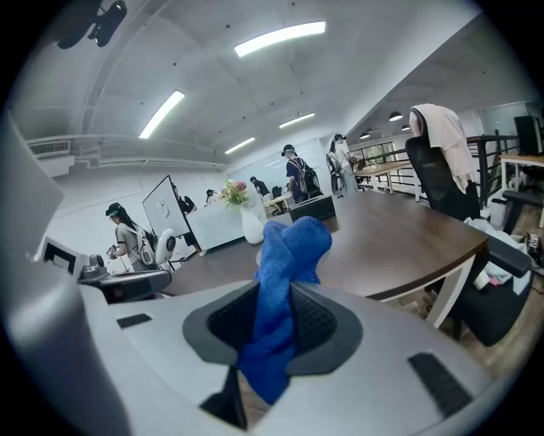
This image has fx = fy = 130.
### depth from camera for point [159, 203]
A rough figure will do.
Close to 174 cm.

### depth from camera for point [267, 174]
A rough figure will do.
Close to 521 cm.

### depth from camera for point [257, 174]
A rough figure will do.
Close to 528 cm.

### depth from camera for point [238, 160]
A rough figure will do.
Close to 536 cm.

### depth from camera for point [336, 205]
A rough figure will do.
Close to 73 cm.

